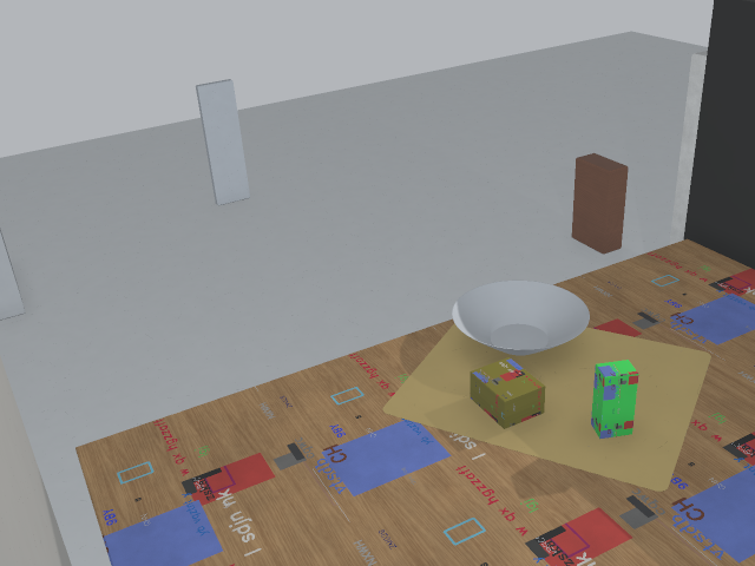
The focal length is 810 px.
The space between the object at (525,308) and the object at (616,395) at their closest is 0.098 metres.
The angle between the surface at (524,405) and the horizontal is 90 deg.
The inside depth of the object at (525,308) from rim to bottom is 0.041 metres.
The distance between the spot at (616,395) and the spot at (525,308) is 0.266 metres.
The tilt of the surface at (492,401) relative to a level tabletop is 89 deg.
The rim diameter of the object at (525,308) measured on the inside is 0.175 metres.
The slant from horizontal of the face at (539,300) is 39 deg.
